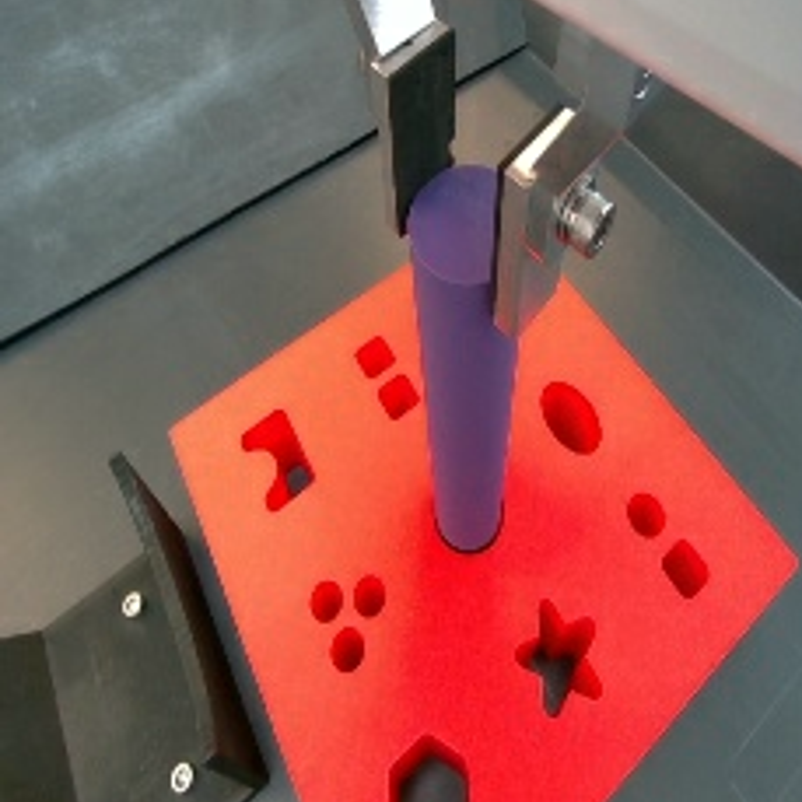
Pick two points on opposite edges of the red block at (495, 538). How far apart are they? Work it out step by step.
Actual size ~ 22.6 cm
Edge pixels: (266, 702), (674, 411)
Apparent size = sqrt((674 - 266)**2 + (702 - 411)**2) = 501 px
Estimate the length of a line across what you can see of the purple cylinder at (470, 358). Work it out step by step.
Actual size ~ 2.8 cm
Edge pixels: (425, 363), (515, 354)
Apparent size = sqrt((515 - 425)**2 + (363 - 354)**2) = 90 px
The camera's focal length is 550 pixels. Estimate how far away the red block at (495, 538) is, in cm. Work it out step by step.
Distance = focal length * actual size / apparent size = 550 * 22.6 / 501 = 24.8 cm
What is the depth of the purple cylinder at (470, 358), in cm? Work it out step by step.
Distance = focal length * actual size / apparent size = 550 * 2.8 / 90 = 17.1 cm
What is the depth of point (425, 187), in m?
0.154
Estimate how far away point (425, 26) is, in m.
0.135
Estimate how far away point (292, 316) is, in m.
0.386
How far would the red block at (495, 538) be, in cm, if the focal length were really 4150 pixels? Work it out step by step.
Distance = focal length * actual size / apparent size = 4150 * 22.6 / 501 = 187.2 cm
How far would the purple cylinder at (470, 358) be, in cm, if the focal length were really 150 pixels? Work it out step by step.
Distance = focal length * actual size / apparent size = 150 * 2.8 / 90 = 4.7 cm
